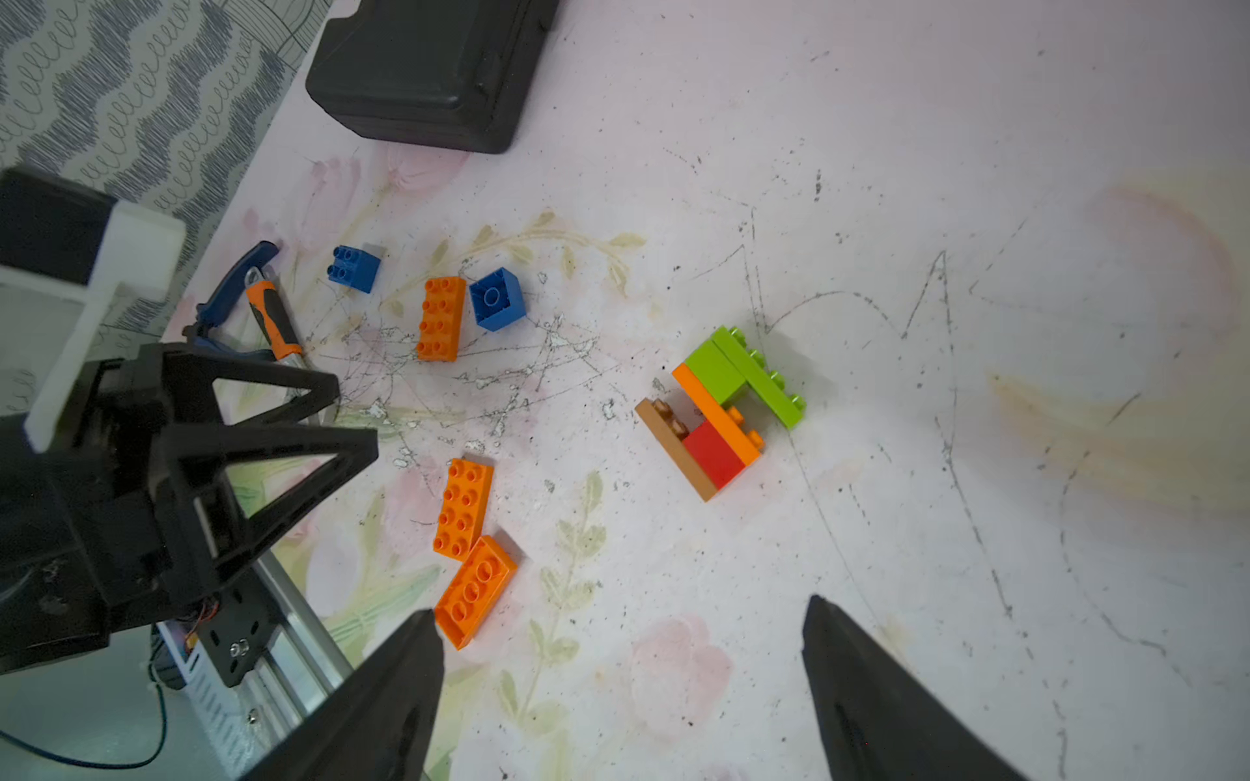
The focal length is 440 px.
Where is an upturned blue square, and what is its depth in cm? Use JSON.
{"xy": [497, 298], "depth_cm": 32.8}
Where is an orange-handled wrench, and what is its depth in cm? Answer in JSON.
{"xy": [271, 317], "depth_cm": 41.9}
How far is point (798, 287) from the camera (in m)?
0.266
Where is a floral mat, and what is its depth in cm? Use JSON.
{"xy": [948, 202], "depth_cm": 24.4}
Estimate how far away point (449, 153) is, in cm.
38.9
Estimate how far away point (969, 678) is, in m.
0.209
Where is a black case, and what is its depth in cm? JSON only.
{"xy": [433, 67], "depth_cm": 31.8}
